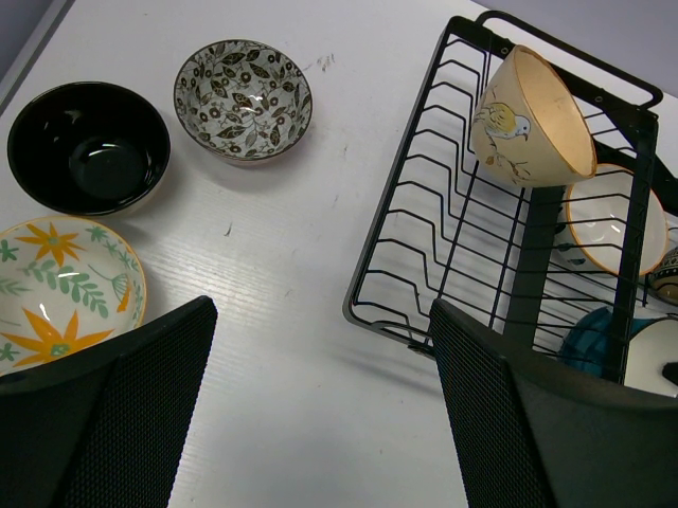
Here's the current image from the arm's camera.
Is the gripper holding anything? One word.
No
How much distance separates the camera from the table bowls at pixel 244,101? Roughly is fine.
40 cm
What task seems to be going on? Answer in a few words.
Moving bowls to or from a rack
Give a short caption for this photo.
Bowls and a dish rack on a white table
What's the spatial distance between the black bowl at pixel 89,147 and pixel 348,107? Roughly is fine.
25 cm
